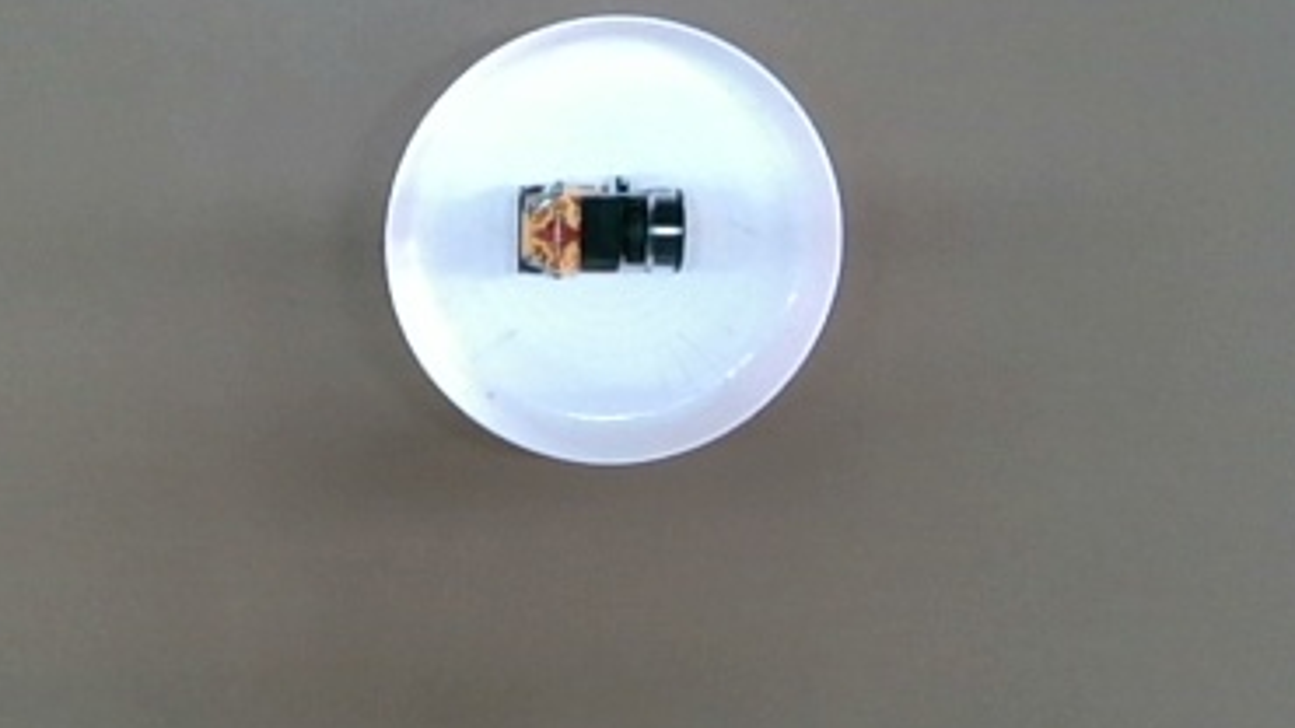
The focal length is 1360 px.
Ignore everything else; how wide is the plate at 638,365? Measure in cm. The plate at 638,365 is roughly 18.7 cm across.
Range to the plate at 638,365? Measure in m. From the viewpoint of this photo, the plate at 638,365 is 0.582 m away.
